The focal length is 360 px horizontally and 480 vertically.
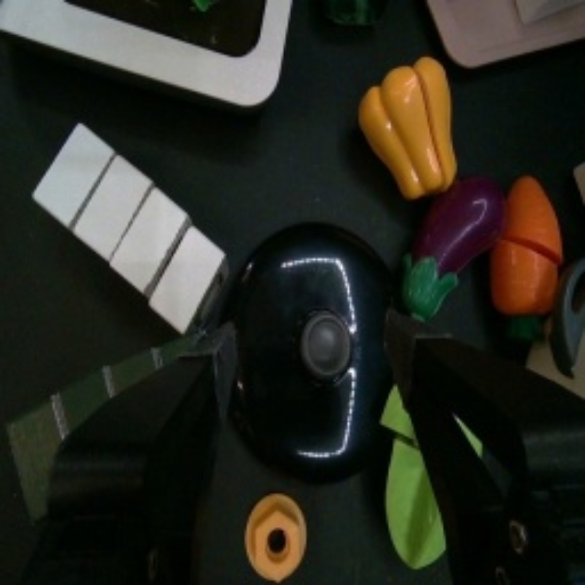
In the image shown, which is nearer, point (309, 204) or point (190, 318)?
point (190, 318)

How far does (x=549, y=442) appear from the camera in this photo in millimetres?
70

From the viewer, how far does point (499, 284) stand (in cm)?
23.1

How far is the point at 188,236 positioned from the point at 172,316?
0.108 feet

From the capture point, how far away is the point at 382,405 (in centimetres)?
21.5

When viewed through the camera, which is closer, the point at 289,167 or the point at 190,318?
the point at 190,318

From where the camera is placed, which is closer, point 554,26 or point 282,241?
point 282,241

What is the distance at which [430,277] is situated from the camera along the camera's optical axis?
0.721 ft

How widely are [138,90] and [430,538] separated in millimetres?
276

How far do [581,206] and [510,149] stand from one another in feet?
0.21

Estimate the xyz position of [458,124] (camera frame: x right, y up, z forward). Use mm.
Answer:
(127, 97, 271)

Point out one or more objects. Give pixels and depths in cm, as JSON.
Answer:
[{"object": "black domed lid", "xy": [318, 286], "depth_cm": 22.1}]

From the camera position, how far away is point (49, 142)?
0.23 meters

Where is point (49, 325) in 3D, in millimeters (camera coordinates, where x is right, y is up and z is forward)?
(-144, -14, 211)

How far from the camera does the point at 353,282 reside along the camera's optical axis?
0.738 ft

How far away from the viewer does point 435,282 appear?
8.66 inches

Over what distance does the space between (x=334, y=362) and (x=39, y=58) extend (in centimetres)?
24.6

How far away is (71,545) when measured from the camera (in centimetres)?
6.7
